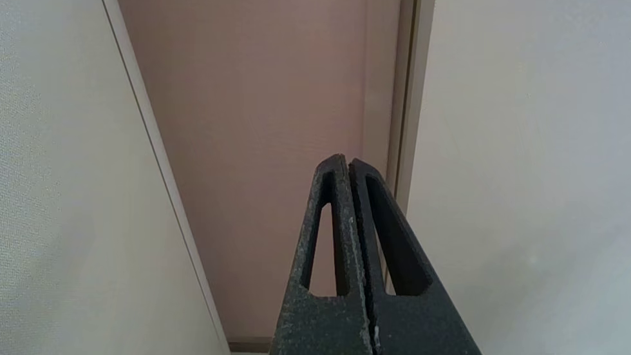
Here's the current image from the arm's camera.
**quick check: the point at column 353, row 136 or the point at column 236, row 27 closer to cam?**
point at column 236, row 27

**what is distance of the point at column 252, row 48 to the camera
(Unit: cm) Digits only.**
59.4

**Please tell me the depth of the point at column 308, row 134 as seen from the camera. (Unit: cm) Digits only.**
66.9

**Give the 3D distance separating the point at column 353, row 136 and the point at column 345, row 124. (Unit: cm) Digits only.**
2.6

**Guess how far the point at column 183, row 15 is from the lens. (Unit: cm) Digits only.**
57.1

**How far is the point at column 145, row 13 from where the picture was taken (cm)? Digits only.**
57.3

**What's the distance to the point at column 345, row 124 from the camera position (cm)? Digits only.**
65.9

